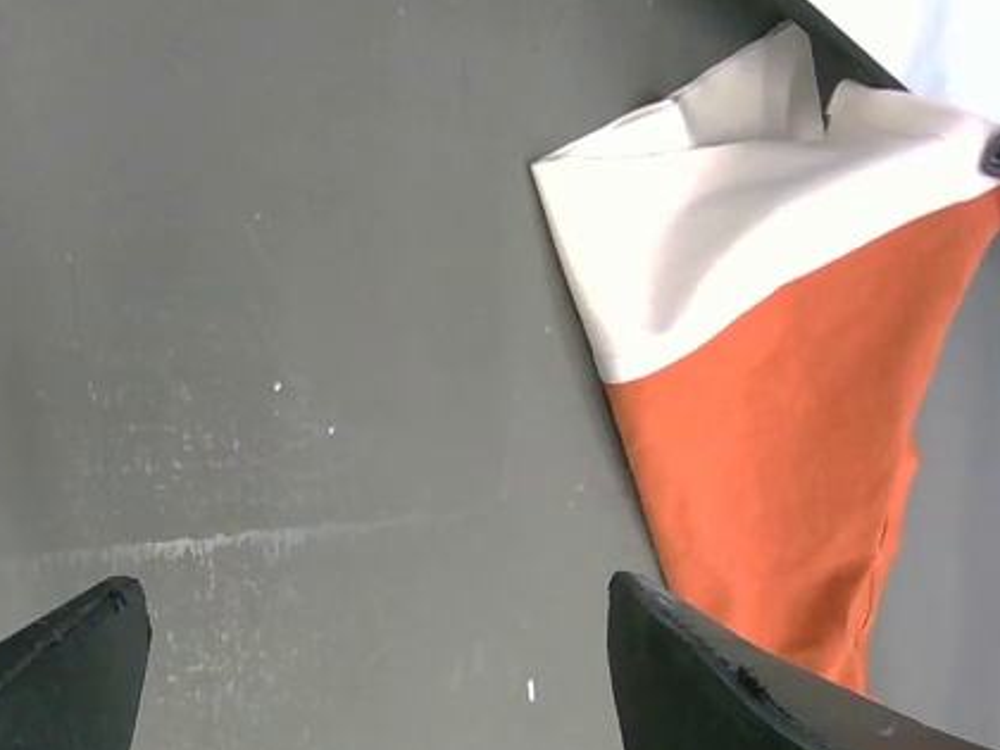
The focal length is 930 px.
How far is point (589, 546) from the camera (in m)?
0.327
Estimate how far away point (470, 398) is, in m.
0.291
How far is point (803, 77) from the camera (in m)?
0.355
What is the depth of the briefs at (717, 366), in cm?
35.9
